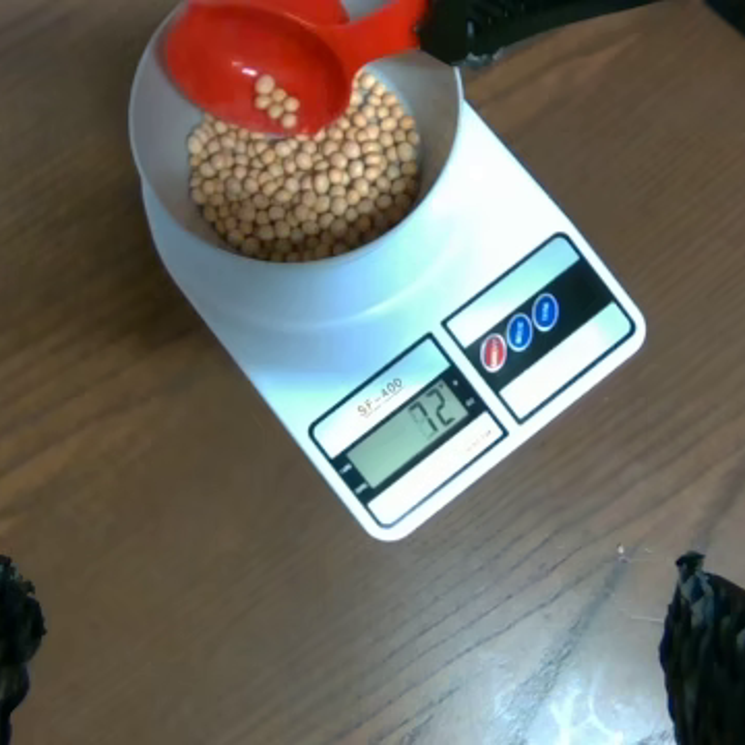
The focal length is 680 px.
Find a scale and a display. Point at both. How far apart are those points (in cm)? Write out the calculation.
Scale: at (416, 344), depth ≈ 28.7 cm
Display: at (435, 412), depth ≈ 28.6 cm
Gap in the image plane ≈ 3.0 cm
Depth gap = 28.7 - 28.6 = 0.1 cm
Total distance = √(gap in the image plane² + depth gap²) = √(3.0² + 0.1²) = 3.0 cm
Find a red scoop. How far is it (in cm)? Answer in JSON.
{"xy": [236, 42], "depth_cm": 23.1}
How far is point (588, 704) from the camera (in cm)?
28.3
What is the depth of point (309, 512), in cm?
29.9
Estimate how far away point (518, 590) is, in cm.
29.1
